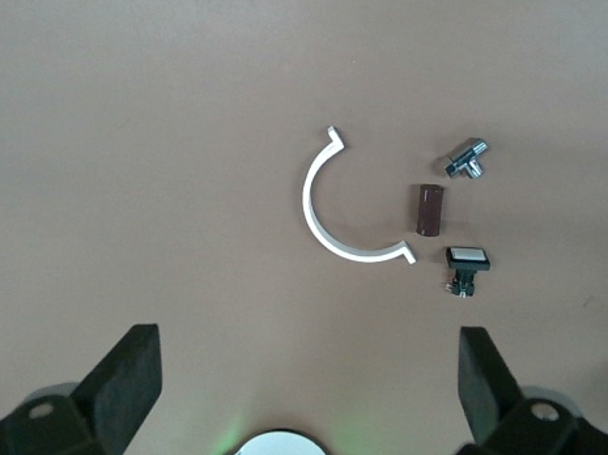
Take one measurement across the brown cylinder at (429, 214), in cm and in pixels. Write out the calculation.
True span: about 6.4 cm
Endpoints: (427, 236), (432, 185)
Apparent span = sqrt((432 - 427)^2 + (236 - 185)^2) = 51 px
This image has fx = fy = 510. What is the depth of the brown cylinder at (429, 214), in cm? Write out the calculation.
Distance from the camera = focal length * true span / apparent span = 510 * 6.4 / 51 = 64.0 cm
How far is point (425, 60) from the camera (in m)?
0.610
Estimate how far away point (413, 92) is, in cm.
61.8
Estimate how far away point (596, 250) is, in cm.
65.4
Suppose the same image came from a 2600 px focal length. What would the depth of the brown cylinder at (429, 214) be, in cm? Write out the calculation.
Distance from the camera = focal length * true span / apparent span = 2600 * 6.4 / 51 = 326.3 cm
